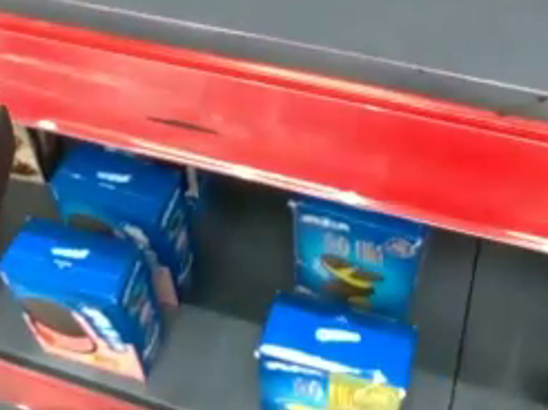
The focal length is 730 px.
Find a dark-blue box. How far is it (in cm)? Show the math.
Position in the image: (355, 243)
Edge pixels: (295, 242), (418, 272)
Span in the image = sqrt((418 - 295)^2 + (272 - 242)^2) = 127 px
True span ≈ 9.7 cm
Depth = focal length * true span / span in the image = 730 * 9.7 / 127 = 55.8 cm
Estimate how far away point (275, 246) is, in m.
0.689
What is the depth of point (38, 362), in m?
0.625
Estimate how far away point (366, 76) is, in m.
0.234
